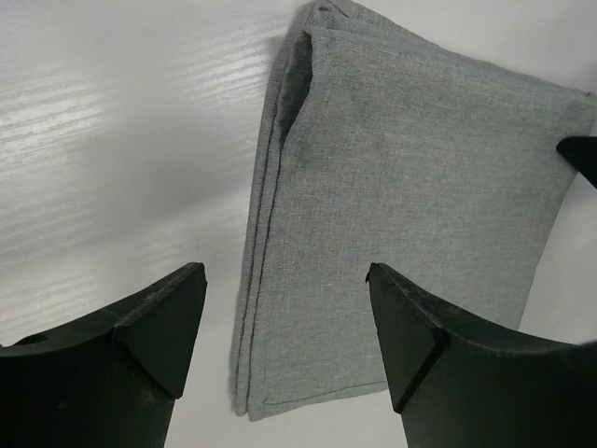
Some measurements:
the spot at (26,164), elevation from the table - 0 mm
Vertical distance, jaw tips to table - 67 mm
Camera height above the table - 193 mm
